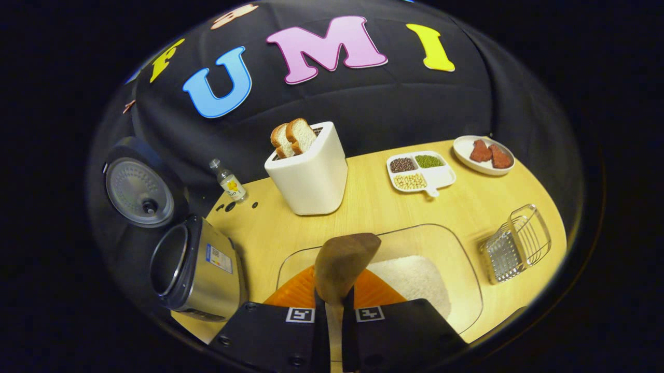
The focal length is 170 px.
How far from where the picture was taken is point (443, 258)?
0.195m

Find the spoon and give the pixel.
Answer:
(342,261)

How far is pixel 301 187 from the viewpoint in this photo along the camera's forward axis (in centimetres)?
31.0

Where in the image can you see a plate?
(485,153)

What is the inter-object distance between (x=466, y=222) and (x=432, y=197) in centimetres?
9.9

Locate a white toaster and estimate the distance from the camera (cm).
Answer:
[309, 170], 28.2 cm

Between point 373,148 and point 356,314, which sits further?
point 373,148

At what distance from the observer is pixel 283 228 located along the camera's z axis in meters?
0.371

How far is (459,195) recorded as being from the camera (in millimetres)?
275

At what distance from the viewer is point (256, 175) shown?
0.661 m

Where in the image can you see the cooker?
(194, 269)

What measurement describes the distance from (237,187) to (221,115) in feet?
1.096

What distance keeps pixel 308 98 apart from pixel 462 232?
59.2 cm

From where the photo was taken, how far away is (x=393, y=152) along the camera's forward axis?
48.9 centimetres

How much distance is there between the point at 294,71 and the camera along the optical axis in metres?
0.398

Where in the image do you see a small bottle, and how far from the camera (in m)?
[229,181], 0.454 m

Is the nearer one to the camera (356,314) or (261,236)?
(356,314)

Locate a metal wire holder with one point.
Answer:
(519, 243)

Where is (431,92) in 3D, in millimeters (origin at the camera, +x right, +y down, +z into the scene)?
(385, -431, 445)

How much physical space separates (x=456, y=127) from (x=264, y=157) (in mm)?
853

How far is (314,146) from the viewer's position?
29.1 centimetres

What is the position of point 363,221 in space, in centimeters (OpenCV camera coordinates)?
(6.2, 7.1, 32.0)

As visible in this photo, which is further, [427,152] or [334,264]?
[427,152]
